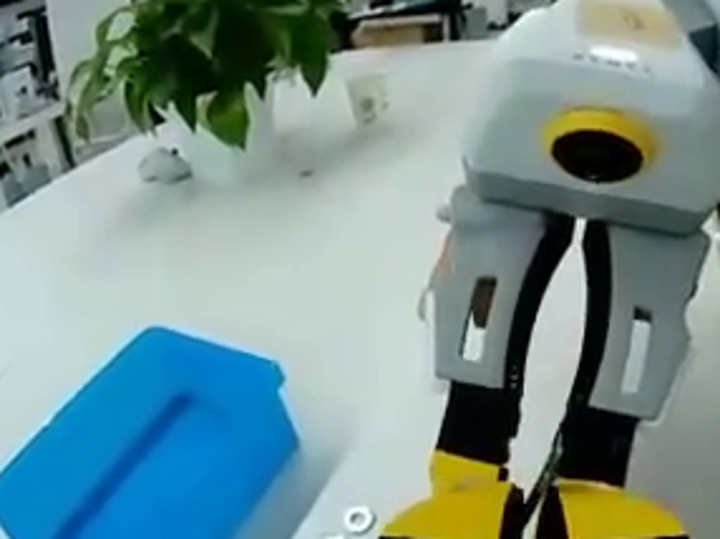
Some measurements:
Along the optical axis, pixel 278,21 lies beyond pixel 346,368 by 0.232 meters.
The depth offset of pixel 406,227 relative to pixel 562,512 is 0.405 meters.
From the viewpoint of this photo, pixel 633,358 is 0.139 meters away.
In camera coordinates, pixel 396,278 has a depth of 0.428 meters.
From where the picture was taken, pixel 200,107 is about 0.609 meters away.
